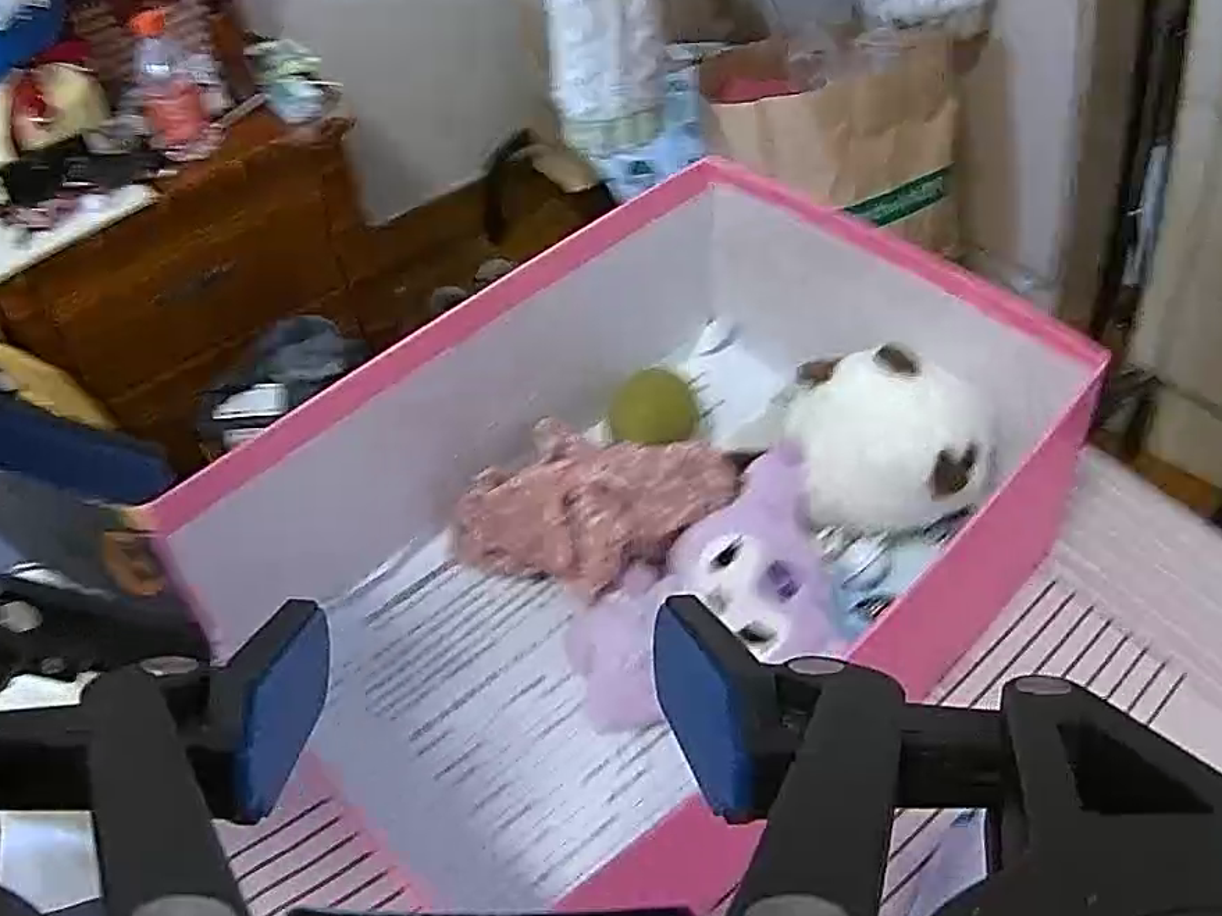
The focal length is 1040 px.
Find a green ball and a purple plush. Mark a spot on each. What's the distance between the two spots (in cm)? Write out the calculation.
Green ball: pixel (656, 409), depth ≈ 45.3 cm
Purple plush: pixel (750, 559), depth ≈ 36.4 cm
Gap across the image ≈ 5.7 cm
Depth gap = 45.3 - 36.4 = 8.9 cm
Distance = sqrt(gap across the image^2 + depth gap^2) = sqrt(5.7^2 + 8.9^2) = 10.6 cm
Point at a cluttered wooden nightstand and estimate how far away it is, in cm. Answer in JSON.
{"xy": [248, 239], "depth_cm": 116.1}
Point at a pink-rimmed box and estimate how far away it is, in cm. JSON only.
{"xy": [363, 471], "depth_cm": 41.0}
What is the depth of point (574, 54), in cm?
103.1
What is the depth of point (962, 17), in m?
1.142
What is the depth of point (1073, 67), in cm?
110.2
